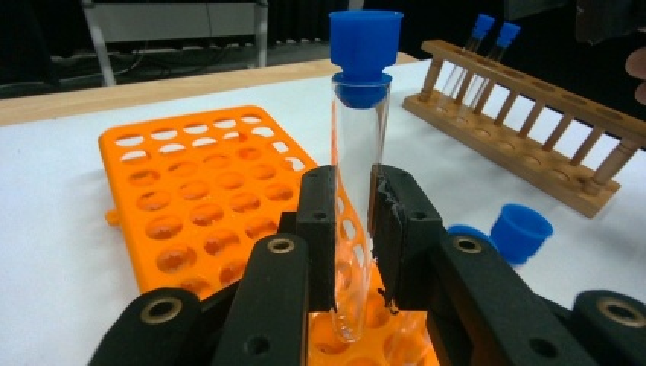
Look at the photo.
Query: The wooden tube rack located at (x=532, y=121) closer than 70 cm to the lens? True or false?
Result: True
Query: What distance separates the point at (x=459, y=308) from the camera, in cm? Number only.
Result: 6.1
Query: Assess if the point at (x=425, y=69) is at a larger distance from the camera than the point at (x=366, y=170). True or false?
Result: True
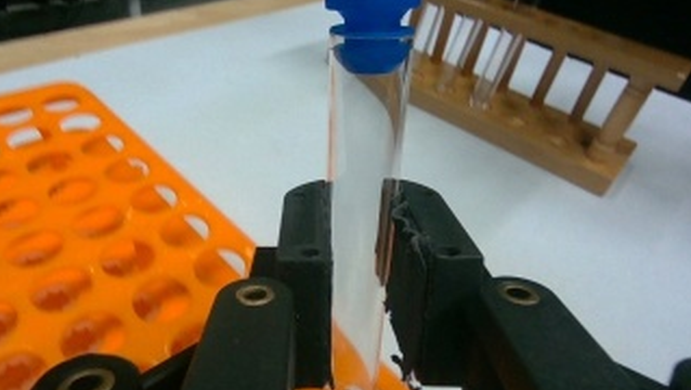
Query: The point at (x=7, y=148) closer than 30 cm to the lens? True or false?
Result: True
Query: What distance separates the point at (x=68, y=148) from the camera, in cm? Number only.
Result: 19.6
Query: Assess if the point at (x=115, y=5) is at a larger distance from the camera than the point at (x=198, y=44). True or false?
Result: True
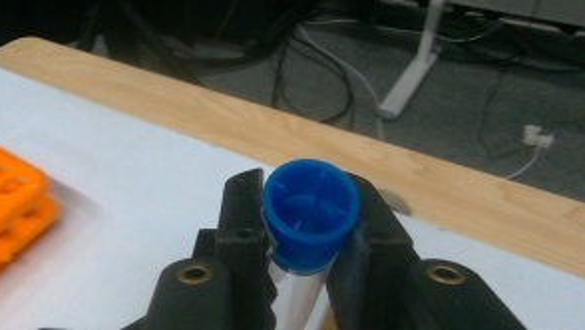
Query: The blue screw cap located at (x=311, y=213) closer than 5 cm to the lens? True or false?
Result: False
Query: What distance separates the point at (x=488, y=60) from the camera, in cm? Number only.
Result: 173.3
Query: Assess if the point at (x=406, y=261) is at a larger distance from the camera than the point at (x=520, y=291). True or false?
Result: False
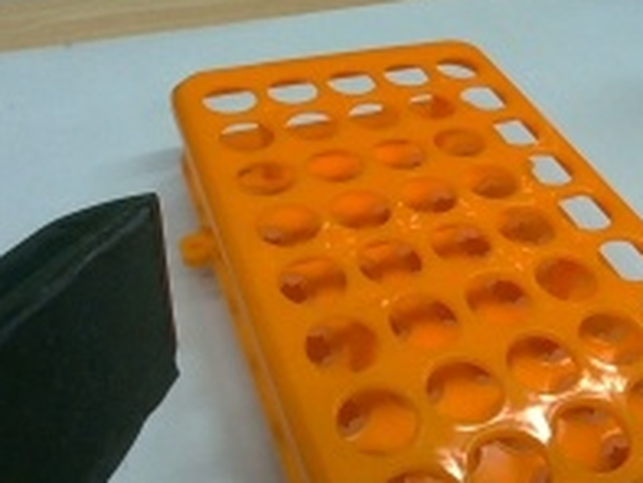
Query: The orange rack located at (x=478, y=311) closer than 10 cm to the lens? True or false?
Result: False
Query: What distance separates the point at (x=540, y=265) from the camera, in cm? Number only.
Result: 19.8
